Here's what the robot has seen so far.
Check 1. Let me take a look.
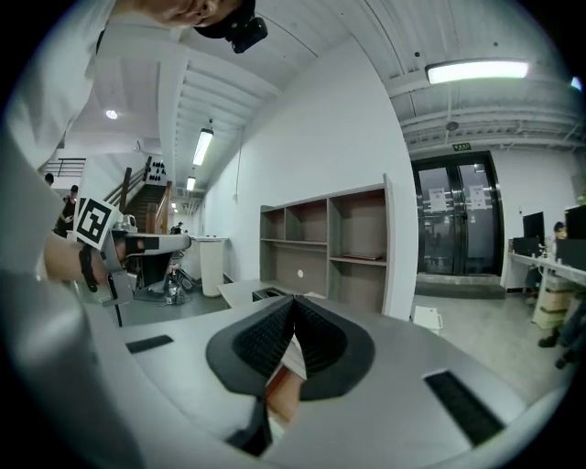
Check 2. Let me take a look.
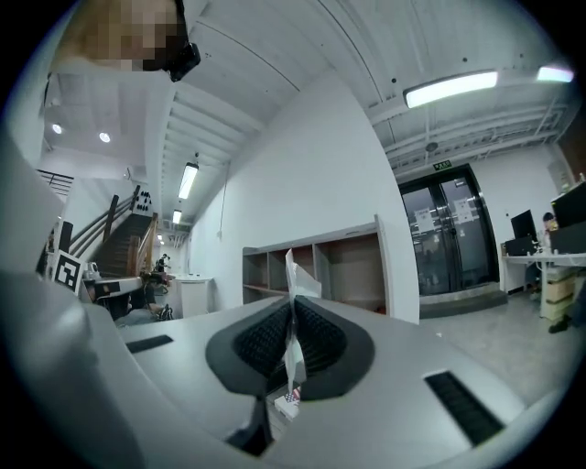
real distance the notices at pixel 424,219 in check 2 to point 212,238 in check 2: 402 cm
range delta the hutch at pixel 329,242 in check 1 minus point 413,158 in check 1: -158 cm
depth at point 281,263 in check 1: 106 cm
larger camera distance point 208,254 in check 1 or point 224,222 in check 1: point 224,222 in check 1
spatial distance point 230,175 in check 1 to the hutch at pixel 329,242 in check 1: 230 cm
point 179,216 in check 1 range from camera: 417 cm
